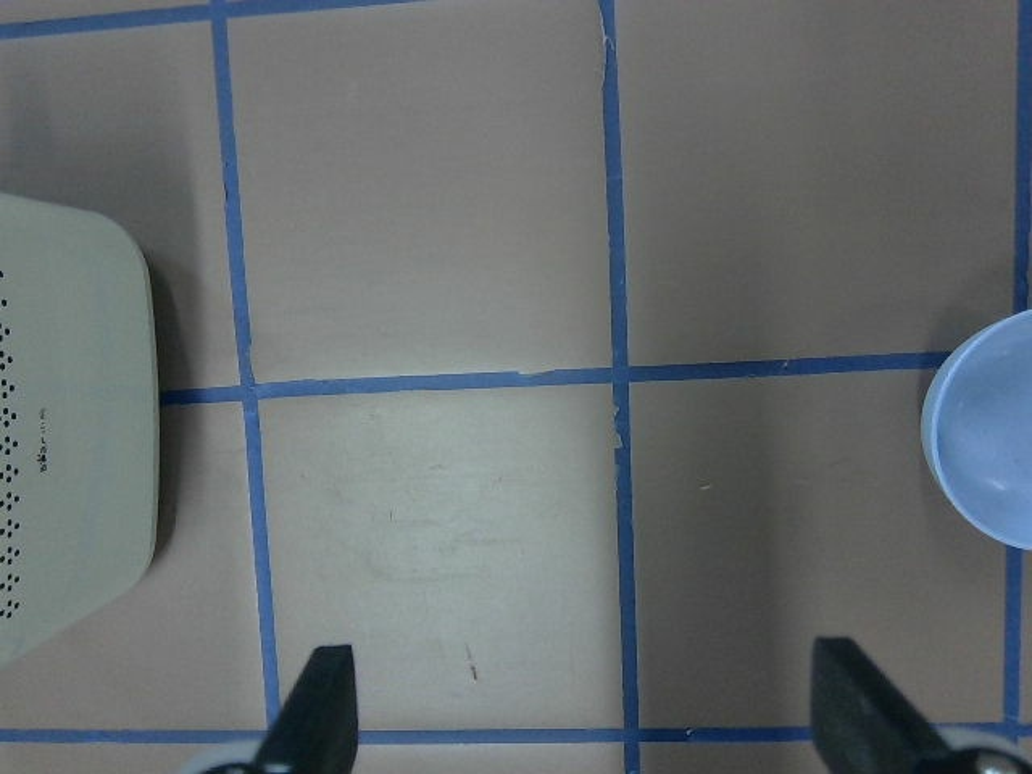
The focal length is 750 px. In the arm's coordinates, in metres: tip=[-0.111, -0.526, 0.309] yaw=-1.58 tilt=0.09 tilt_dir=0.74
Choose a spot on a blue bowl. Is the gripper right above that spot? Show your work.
Blue bowl: at (976, 418)
Where the gripper would land: (575, 457)
Gap right in the image ~ 0.240 m
Gap up in the image ~ 0.023 m
Image right, in the arm's axes = (cos(yaw), sin(yaw)) = (cos(-1.58), sin(-1.58)) = (-0.009, -1.000)
Image up, in the arm's axes = (-sin(yaw), cos(yaw)) = (1.000, -0.009)
Move = gap right * image right + gap up * image up = 0.240 * (-0.009, -1.000) + 0.023 * (1.000, -0.009) = (0.021, -0.240) m
New position = tip + move = (-0.111, -0.526) + (0.021, -0.240) = (-0.090, -0.766) m
Length of the move = sqrt(0.021**2 + (-0.240)**2) = 0.241 m
Lined up (within 0.02 m)? 0.241 >= 0.02, so no
